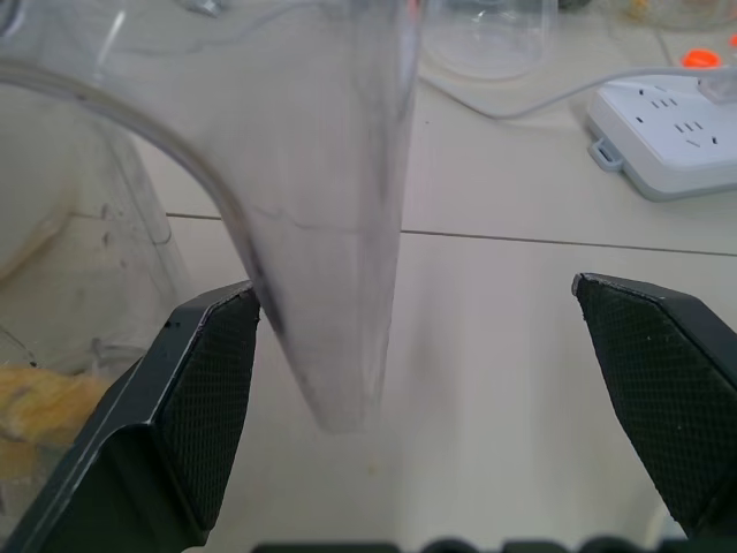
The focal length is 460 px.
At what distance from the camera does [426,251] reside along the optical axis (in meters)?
0.233

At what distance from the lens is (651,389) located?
7.4 centimetres

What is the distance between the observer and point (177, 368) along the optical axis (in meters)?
0.063

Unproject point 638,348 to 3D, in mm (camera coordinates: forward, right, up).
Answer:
(78, 47, -12)

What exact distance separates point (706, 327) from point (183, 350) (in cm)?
7.9

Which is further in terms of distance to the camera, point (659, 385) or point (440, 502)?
point (440, 502)

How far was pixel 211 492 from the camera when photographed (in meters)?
0.070

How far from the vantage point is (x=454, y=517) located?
15.7 cm

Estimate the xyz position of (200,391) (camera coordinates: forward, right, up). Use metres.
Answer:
(0.067, -0.024, -0.017)

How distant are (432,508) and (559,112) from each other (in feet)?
0.912

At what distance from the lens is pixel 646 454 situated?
2.93 inches

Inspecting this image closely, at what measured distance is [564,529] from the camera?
0.154m

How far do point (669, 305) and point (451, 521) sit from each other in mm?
116

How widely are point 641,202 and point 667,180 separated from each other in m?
0.017

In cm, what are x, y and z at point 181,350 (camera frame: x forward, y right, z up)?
(6.6, -2.6, -1.1)

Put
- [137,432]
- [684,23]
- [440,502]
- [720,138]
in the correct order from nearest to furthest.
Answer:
[137,432]
[440,502]
[720,138]
[684,23]

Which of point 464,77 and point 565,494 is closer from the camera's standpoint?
point 565,494

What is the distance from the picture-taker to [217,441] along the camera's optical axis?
72 millimetres

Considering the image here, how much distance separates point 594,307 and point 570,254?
15.6 cm

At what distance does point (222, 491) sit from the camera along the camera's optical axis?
75 millimetres

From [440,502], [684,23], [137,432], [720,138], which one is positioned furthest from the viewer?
[684,23]

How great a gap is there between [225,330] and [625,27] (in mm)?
461

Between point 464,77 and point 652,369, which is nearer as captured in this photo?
point 652,369
